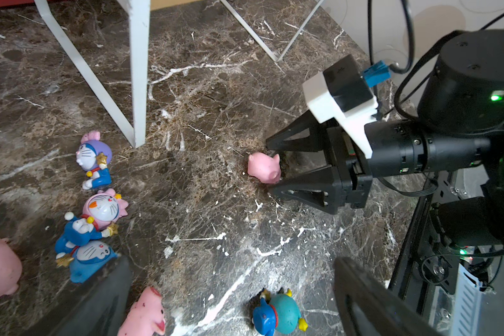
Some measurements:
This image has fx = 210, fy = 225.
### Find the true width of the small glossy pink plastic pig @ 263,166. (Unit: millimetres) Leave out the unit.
41

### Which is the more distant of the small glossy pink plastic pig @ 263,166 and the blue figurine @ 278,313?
small glossy pink plastic pig

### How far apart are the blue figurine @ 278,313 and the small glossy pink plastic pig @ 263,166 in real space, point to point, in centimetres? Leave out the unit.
13.8

